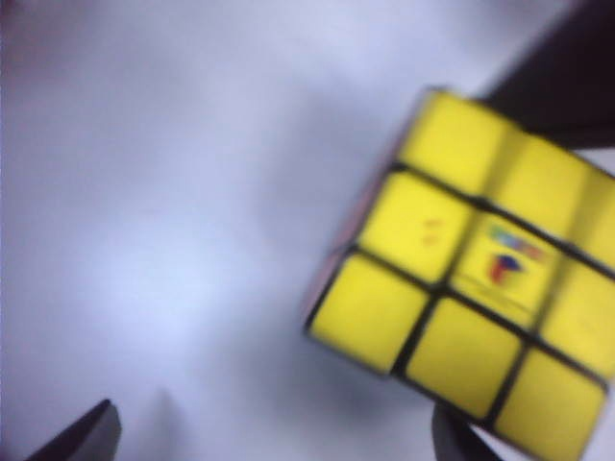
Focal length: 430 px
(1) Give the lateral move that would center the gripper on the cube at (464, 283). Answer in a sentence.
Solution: The arm's lateral step to align the jaws with the cube at (464, 283) is 37 mm right.
